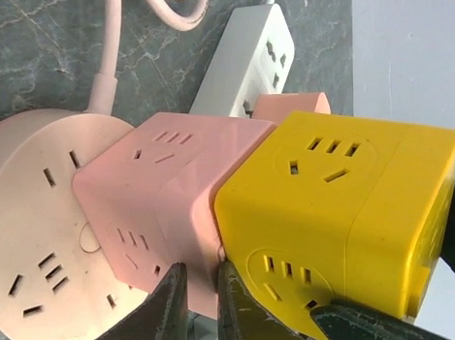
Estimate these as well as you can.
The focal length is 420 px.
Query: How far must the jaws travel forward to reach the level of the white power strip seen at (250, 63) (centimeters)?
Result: 16.0 cm
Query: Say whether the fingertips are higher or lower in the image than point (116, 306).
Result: higher
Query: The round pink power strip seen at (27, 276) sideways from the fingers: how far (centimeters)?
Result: 6.4 cm to the left
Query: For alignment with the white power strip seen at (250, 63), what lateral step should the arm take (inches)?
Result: 1.2 in to the right
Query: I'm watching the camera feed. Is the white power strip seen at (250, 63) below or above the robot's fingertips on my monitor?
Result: above
